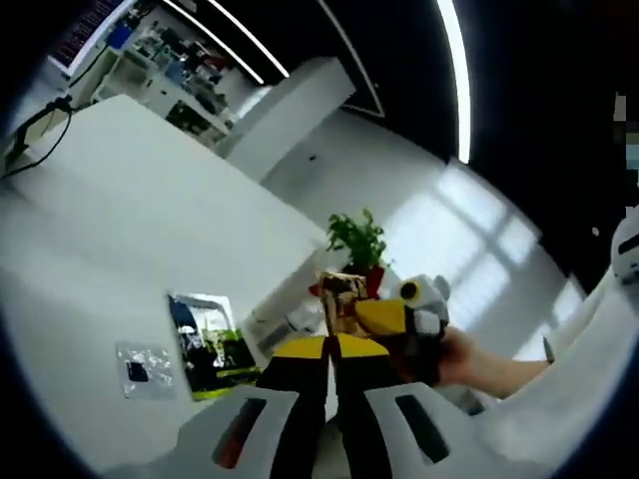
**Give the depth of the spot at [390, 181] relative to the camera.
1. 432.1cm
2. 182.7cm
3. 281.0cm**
3

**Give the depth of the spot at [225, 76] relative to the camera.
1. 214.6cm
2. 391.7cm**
2

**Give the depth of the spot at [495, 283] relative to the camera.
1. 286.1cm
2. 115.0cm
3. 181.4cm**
3

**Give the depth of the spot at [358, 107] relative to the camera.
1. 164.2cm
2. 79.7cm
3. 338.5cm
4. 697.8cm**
3

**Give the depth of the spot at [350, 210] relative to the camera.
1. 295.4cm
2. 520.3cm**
1

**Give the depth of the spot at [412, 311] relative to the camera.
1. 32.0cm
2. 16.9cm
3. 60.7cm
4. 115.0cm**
2

